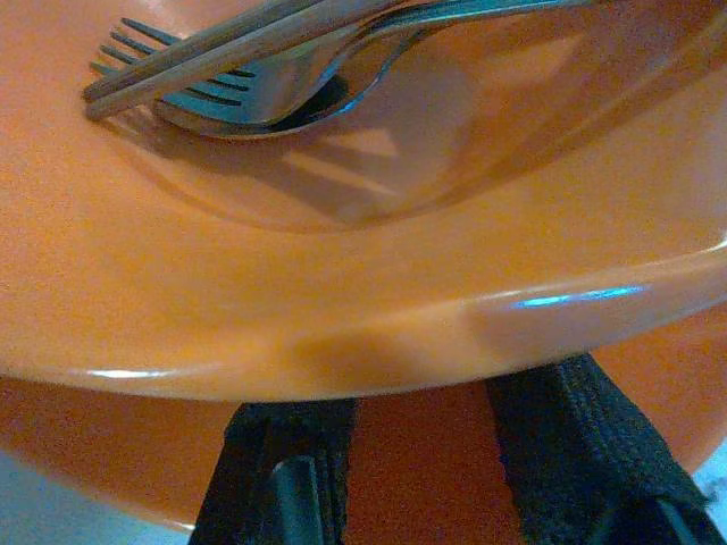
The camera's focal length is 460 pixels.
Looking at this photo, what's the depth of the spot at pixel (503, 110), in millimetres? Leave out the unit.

119

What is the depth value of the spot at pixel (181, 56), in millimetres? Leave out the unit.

90

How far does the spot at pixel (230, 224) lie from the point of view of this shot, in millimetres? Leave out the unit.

101

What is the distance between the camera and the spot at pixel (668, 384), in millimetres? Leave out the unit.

91

